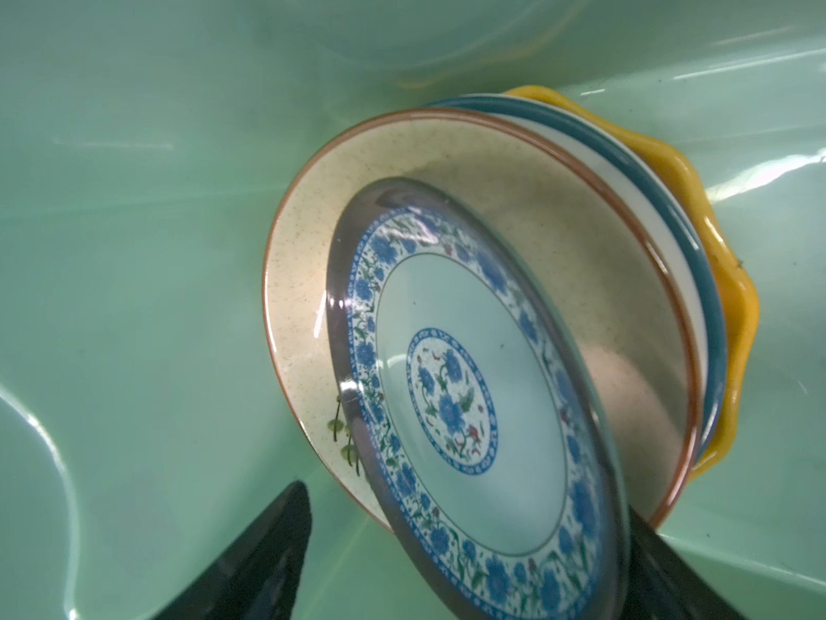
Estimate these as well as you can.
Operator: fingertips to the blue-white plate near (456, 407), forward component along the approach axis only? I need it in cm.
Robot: 4.8
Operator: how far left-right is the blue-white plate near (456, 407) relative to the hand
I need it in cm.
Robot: 0.8 to the right
